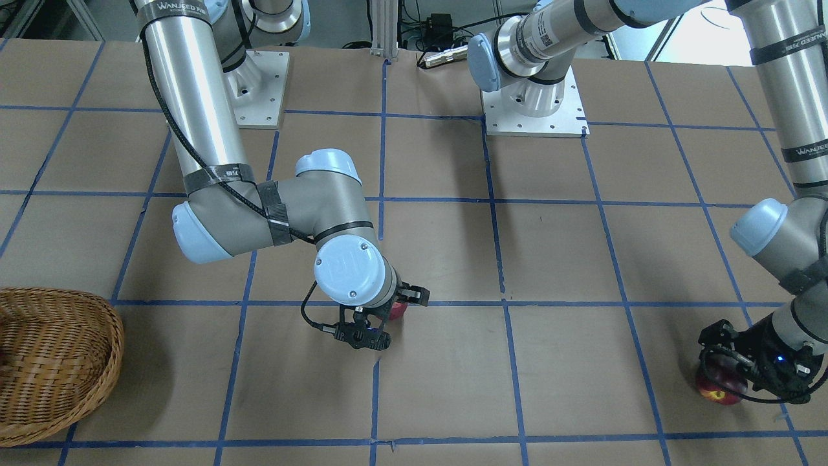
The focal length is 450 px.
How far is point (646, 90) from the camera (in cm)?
117.6
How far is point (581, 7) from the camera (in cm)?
67.7
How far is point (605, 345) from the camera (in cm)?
83.3
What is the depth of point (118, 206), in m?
0.93
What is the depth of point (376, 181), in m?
0.99
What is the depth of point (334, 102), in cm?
110.0
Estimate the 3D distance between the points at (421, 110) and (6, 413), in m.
0.97
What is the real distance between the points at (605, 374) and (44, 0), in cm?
319.0
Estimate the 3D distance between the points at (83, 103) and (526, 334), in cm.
113.0
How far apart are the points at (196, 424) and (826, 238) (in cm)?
94.0
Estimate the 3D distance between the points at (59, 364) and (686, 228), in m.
1.22
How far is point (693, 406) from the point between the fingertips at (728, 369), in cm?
8.6
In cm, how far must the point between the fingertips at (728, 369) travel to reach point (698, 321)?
10.9
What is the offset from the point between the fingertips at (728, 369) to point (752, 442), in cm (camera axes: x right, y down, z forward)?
2.8, 11.7, -1.8
